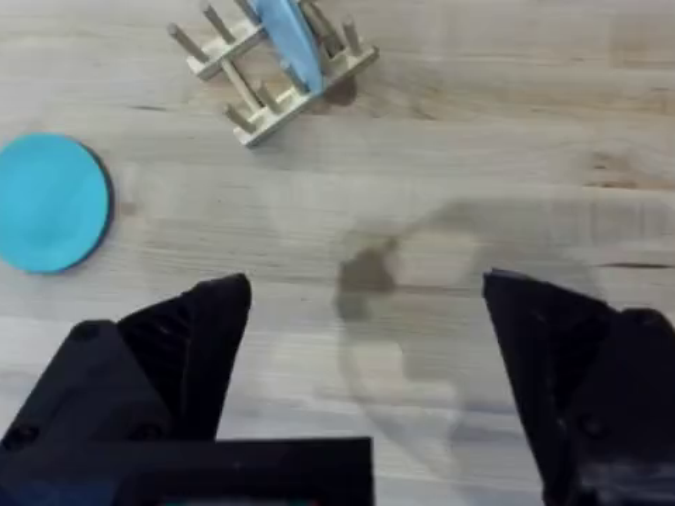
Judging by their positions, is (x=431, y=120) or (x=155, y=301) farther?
(x=155, y=301)

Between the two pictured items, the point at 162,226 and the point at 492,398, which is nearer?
the point at 492,398

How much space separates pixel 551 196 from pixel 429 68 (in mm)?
138

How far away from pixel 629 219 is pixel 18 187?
0.493m

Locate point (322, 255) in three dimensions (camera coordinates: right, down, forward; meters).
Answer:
(-0.012, 0.002, 0.413)

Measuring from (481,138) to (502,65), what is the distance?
0.059m

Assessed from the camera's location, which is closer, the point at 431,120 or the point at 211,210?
the point at 431,120

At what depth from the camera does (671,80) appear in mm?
373

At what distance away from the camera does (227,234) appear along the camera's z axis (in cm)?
42.4

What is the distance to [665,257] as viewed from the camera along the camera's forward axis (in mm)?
375

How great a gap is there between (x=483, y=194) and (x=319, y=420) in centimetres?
22.1

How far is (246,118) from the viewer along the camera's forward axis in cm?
41.7

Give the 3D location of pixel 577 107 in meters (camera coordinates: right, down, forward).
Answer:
(0.183, -0.112, 0.383)

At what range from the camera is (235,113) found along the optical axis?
0.403 metres

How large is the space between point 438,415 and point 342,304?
0.376 ft

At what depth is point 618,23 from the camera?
0.378 metres

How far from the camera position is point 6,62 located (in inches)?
17.72

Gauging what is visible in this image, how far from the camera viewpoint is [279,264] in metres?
0.418

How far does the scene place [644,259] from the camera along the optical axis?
1.238 feet

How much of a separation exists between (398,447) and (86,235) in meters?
0.306

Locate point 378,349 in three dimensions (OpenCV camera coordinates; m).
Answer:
(0.033, 0.076, 0.407)
